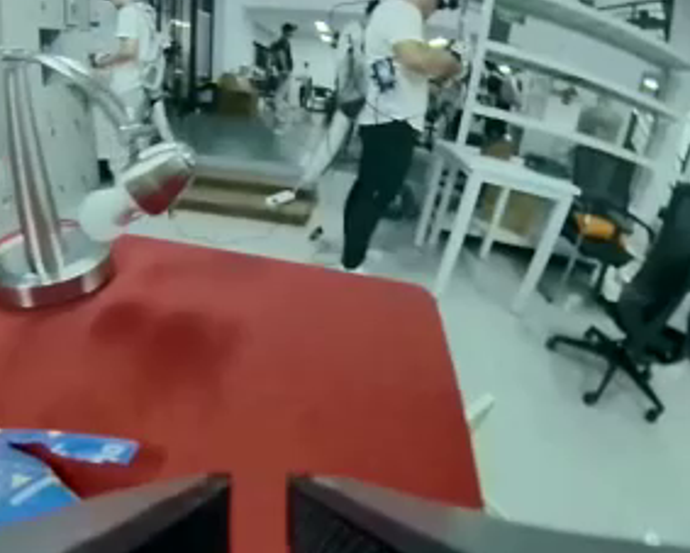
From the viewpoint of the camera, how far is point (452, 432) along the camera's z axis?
27.3 centimetres

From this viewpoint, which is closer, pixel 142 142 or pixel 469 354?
pixel 142 142

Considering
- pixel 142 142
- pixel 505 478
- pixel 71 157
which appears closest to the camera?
pixel 142 142

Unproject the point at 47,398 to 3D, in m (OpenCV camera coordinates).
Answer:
(-0.214, 0.091, 0.203)

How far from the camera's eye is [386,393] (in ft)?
0.967

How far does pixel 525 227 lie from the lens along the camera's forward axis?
2846 millimetres

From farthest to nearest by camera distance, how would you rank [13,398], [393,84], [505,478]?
[393,84] > [505,478] > [13,398]

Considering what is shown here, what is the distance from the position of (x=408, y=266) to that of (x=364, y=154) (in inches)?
32.99

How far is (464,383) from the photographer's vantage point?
5.025ft

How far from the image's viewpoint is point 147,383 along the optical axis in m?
0.244

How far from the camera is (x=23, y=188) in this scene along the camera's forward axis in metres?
0.269

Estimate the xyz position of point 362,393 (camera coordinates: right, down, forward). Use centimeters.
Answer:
(1.6, 9.3, 29.0)

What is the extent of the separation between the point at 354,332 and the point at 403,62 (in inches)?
61.87

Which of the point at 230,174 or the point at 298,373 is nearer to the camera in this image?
the point at 298,373

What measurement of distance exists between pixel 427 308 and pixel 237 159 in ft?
10.439

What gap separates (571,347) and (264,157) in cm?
312.1

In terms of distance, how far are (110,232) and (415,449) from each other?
312 mm

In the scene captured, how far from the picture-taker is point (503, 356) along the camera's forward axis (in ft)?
5.770

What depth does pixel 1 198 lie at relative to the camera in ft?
5.864

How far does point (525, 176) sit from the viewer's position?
1.796m

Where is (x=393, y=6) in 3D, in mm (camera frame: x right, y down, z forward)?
(271, -1213, 1501)

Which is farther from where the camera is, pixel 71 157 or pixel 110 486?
pixel 71 157

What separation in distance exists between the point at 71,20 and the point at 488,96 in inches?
122.24
